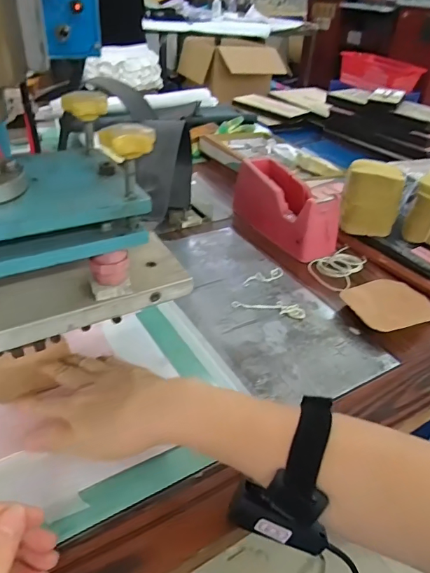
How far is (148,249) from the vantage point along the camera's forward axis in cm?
43.2

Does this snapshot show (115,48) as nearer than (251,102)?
No

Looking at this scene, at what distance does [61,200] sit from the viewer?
32.4 centimetres

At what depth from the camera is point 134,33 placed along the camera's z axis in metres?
2.16

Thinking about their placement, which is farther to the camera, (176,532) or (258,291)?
(258,291)

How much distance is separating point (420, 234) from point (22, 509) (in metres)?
0.60

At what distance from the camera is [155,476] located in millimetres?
354

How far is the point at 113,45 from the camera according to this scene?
7.158 feet

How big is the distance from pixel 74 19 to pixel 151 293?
0.33 metres

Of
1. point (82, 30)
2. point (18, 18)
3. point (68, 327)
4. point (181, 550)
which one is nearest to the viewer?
point (18, 18)

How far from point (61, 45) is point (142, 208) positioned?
286mm

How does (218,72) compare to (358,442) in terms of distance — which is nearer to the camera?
(358,442)

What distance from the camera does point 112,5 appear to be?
206.9cm

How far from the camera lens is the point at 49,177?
35.0 centimetres

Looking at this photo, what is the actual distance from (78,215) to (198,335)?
22.5 cm

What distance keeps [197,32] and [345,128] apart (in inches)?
71.61

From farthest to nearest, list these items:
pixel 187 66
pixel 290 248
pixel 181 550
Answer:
pixel 187 66, pixel 290 248, pixel 181 550

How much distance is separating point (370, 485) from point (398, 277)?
0.41m

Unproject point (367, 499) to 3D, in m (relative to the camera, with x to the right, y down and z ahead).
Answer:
(0.094, 0.132, 0.268)

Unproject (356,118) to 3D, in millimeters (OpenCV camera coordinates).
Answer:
(336, -400, 1029)

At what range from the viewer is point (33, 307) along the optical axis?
0.38 m

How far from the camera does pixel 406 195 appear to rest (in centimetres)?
77.7

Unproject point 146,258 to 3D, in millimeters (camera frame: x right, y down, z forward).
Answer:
(-67, -28, 422)
